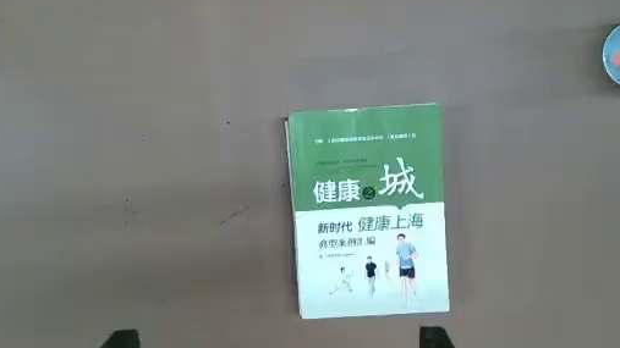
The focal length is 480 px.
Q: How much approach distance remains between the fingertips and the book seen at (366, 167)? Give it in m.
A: 0.39 m
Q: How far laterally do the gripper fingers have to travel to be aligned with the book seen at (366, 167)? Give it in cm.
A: right: 7 cm
